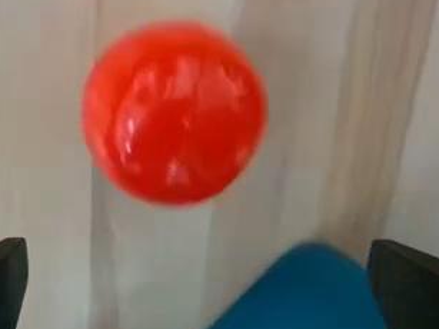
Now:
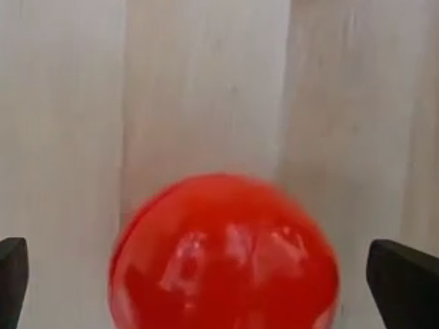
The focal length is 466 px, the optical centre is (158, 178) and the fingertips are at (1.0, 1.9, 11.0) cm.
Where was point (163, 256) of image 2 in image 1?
[123, 86]
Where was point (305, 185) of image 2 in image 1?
[256, 47]
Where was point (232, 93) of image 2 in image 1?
out of view
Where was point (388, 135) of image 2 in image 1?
[333, 7]
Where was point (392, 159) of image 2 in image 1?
[336, 30]
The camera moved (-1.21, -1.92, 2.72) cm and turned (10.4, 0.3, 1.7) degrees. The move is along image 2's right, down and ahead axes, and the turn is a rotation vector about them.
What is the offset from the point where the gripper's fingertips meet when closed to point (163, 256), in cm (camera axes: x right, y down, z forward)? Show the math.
Same point in image 1: (123, 86)
Lens distortion: small
With the camera's turn undone = (123, 86) rotated by (-10.4, -0.3, -1.7) degrees = (120, 173)
Shift in y = 173 - 256 = -83 px
Pixels from centre = 173 - 178 = -5 px
Depth = (focal length * move down - pixels from centre * move ahead) / shift = (466 * (-1.92) - (-5) * 2.72) / (-83) = (-894.72 - (-13.6)) / (-83) = -881.12 / (-83) = 10.6 cm
Right of the camera = (x - centre x) * depth / focal length = (163 - 158) * 10.6 / 466 = 0.1 cm
Down from the camera = (y - centre y) * depth / focal length = (256 - 178) * 10.6 / 466 = 1.8 cm
From the fingertips = (right, down, depth) - fingertips = (0.1, 1.8, 10.6) - (1.0, 1.9, 11.0) = (-0.9, -0.1, -0.4) cm
Would the fingertips close on that exact spot? yes
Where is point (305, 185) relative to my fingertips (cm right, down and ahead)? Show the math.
Same point in image 1: (256, 47)
Lens distortion: small
With the camera's turn undone = (256, 47) rotated by (-10.4, -0.3, -1.7) degrees = (248, 132)
Shift in x = 248 - 305 = -57 px
Pixels from centre = 248 - 158 = 90 px
Depth = (focal length * move right - pixels from centre * move ahead) / shift = (466 * (-1.21) - 90 * 2.72) / (-57) = (-563.86 - 244.8) / (-57) = -808.66 / (-57) = 14.2 cm
Right of the camera = (x - centre x) * depth / focal length = (305 - 158) * 14.2 / 466 = 4.5 cm
Down from the camera = (y - centre y) * depth / focal length = (185 - 178) * 14.2 / 466 = 0.2 cm
From the fingertips = (right, down, depth) - fingertips = (4.5, 0.2, 14.2) - (1.0, 1.9, 11.0) = (3.5, -1.7, 3.2) cm
Would the fingertips close on that exact spot? no
